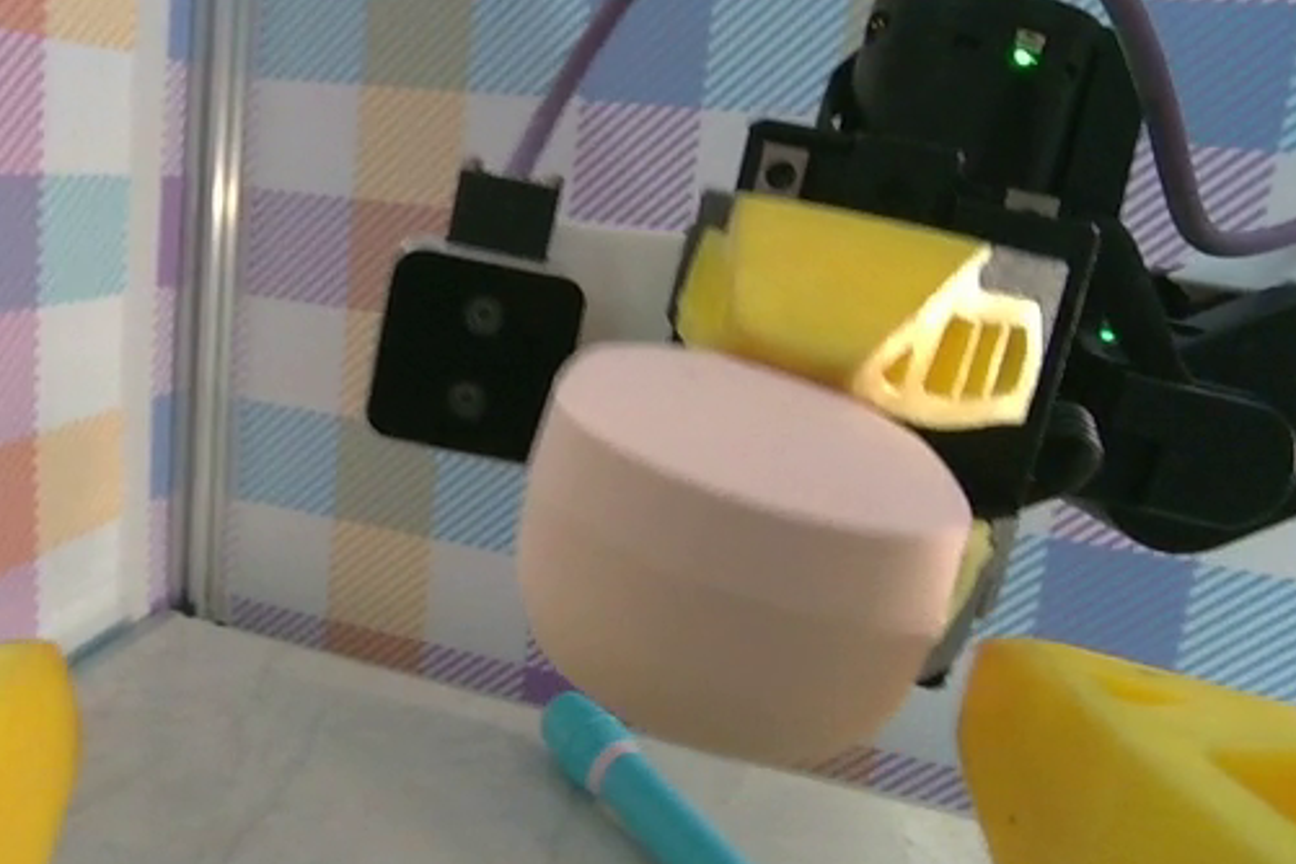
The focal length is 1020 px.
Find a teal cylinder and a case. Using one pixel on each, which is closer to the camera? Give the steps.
Teal cylinder: pixel (668, 816), depth: about 55.5 cm
Case: pixel (743, 560), depth: about 8.3 cm
Compare the depths: 8.3 < 55.5
Closer to the camera: case
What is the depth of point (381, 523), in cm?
82.9
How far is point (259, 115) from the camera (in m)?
0.816
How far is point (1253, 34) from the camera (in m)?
0.611
